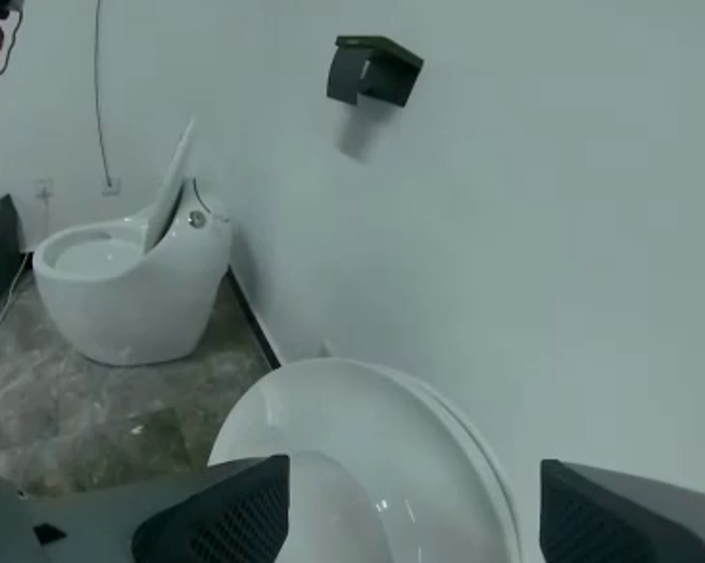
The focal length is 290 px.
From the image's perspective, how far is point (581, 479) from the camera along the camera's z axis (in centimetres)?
5.0

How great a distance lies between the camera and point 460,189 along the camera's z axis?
460 mm

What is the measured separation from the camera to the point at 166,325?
0.926 metres

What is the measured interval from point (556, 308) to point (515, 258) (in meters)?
0.096

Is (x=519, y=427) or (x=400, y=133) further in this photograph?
(x=400, y=133)

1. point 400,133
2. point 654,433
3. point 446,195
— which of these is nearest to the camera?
point 654,433

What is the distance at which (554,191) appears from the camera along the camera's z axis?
33.6 centimetres

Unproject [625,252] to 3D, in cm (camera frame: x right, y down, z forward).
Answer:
(33.2, -4.7, 26.3)

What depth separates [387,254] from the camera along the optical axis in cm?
60.4

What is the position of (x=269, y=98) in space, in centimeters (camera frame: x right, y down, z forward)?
(-33.8, -71.1, 106.3)

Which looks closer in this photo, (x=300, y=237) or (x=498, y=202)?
(x=498, y=202)

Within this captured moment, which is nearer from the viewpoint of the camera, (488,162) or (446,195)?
(488,162)

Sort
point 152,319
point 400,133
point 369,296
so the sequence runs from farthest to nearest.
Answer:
point 152,319 > point 369,296 > point 400,133

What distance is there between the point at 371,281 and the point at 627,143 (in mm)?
526

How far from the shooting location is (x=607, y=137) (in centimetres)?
27.1

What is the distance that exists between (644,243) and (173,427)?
1226mm

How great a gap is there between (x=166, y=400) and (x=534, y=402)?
1.101 meters

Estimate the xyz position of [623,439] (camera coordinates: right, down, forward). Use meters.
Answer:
(0.360, 0.207, 0.247)

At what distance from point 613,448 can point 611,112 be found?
464 millimetres

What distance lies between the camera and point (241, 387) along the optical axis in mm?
1044

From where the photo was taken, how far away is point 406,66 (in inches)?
19.66

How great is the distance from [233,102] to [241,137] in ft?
0.961

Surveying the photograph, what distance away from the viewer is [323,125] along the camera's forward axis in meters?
0.776
